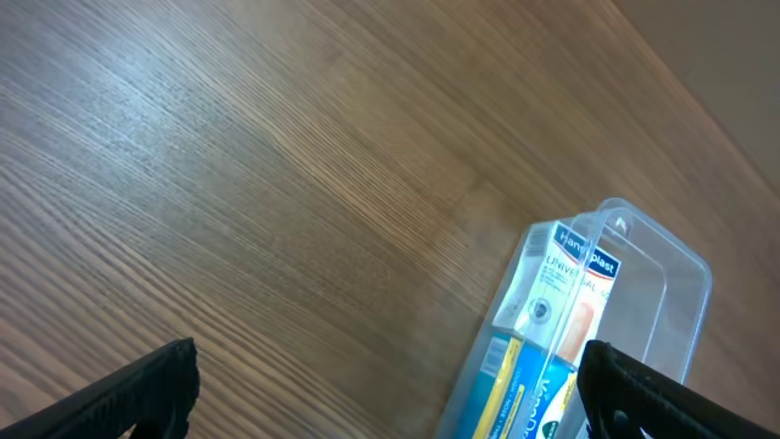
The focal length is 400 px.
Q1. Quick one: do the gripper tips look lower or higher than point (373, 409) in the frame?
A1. Higher.

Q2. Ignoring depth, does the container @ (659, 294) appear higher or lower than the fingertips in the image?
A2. Higher.

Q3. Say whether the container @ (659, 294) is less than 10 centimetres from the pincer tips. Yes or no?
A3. No.

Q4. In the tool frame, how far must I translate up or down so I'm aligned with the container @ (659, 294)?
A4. Down 10.9 centimetres.

